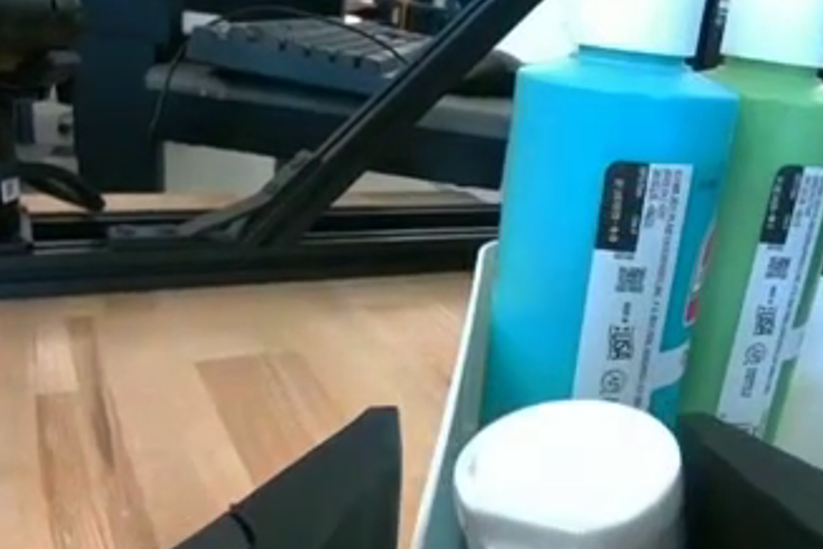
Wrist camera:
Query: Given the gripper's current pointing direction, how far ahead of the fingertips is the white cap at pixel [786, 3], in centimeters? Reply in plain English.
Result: Moving straight along its axis, the tool tip reaches the level of the white cap at pixel [786, 3] after 11.0 cm.
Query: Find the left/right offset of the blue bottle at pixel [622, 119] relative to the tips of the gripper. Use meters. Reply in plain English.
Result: Measured left/right from the fingertips, the blue bottle at pixel [622, 119] sits 0.022 m to the right.
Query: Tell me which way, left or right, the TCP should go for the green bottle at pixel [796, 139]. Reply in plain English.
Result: To bring the tool in line with the green bottle at pixel [796, 139], nudge it right.
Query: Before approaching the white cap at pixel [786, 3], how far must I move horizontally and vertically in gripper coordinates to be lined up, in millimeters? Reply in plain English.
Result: The in-plane displacement from the gripper axis to the white cap at pixel [786, 3] amounts to 66 mm to the right and 56 mm up.
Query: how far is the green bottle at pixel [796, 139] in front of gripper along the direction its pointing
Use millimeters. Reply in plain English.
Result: Only counting the approach direction, the green bottle at pixel [796, 139] is forward of the fingertip plane by 95 mm.
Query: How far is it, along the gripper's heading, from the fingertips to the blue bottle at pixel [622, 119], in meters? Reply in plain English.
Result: In the pointing direction, the distance still to close between the jaws and the blue bottle at pixel [622, 119] is 0.072 m.
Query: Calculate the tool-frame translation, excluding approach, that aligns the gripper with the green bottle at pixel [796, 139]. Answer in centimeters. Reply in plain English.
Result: The in-plane displacement from the gripper axis to the green bottle at pixel [796, 139] amounts to 6.7 cm to the right and 2.6 cm up.
